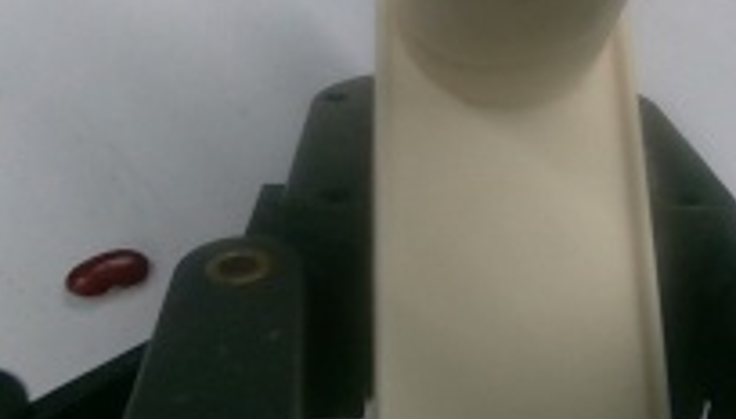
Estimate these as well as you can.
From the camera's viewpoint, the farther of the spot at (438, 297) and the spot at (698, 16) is the spot at (698, 16).
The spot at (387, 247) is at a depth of 8.0 cm.
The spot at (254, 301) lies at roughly 7.0 cm from the camera.
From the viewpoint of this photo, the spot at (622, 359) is 7.4 cm away.
